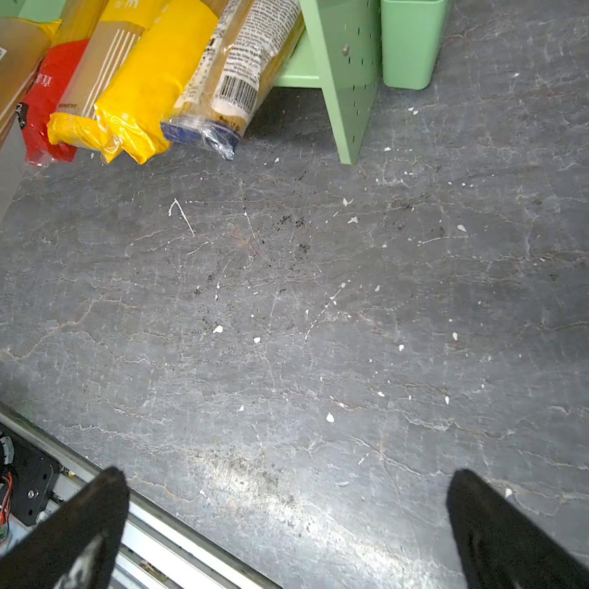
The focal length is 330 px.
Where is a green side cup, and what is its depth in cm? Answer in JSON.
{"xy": [409, 74], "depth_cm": 36.7}
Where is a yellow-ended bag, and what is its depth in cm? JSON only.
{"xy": [134, 103], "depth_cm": 28.5}
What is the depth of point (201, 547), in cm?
34.0
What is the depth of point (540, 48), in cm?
36.0
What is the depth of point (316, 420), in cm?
33.6
